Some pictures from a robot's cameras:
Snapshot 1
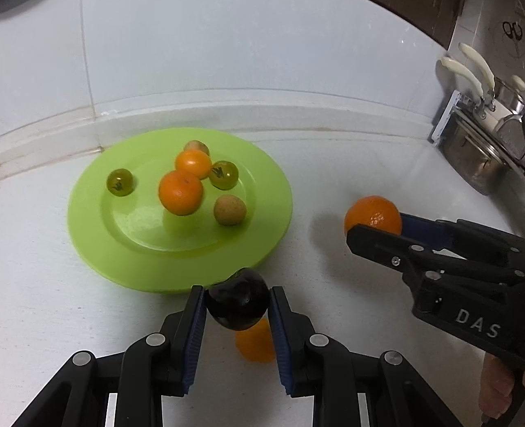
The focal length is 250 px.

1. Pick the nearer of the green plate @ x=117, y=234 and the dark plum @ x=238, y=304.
dark plum
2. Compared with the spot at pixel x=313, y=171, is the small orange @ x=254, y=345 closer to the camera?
yes
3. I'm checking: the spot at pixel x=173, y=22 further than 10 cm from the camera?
yes
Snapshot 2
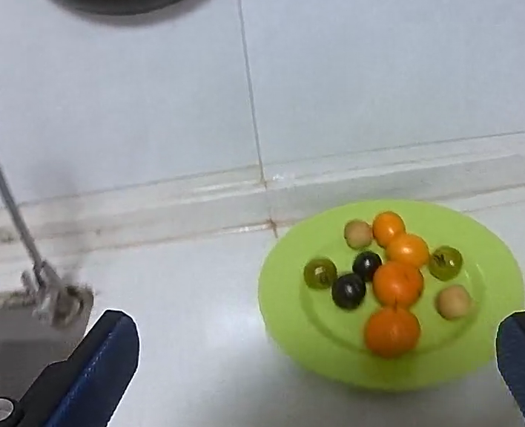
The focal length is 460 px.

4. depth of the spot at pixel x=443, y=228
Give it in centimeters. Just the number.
40.9
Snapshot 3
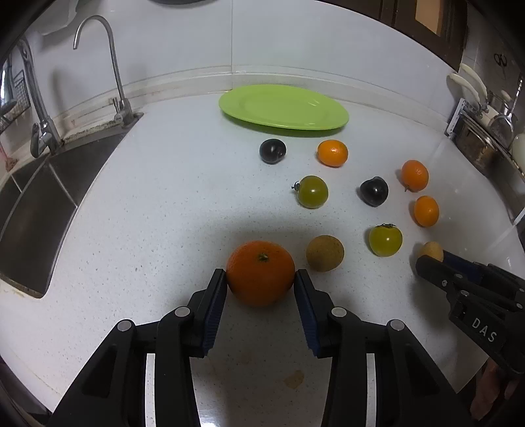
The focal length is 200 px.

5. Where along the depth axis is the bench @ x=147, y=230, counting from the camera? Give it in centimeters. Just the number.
15.5
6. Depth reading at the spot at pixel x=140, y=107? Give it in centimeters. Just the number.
34.6
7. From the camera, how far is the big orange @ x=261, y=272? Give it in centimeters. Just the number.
10.1
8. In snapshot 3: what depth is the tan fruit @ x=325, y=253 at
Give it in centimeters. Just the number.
12.8
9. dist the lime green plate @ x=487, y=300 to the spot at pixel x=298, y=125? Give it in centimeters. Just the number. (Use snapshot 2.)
23.8
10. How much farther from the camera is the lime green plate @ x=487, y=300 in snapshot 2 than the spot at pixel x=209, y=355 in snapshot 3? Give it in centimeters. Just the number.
23.0
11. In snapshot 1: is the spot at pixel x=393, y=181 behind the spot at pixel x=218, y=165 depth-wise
yes
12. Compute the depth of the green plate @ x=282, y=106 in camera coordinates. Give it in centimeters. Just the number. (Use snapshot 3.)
31.0
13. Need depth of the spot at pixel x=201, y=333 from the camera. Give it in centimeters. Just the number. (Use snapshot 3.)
6.5
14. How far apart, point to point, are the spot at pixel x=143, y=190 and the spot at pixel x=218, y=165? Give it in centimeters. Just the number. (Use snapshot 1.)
8.1
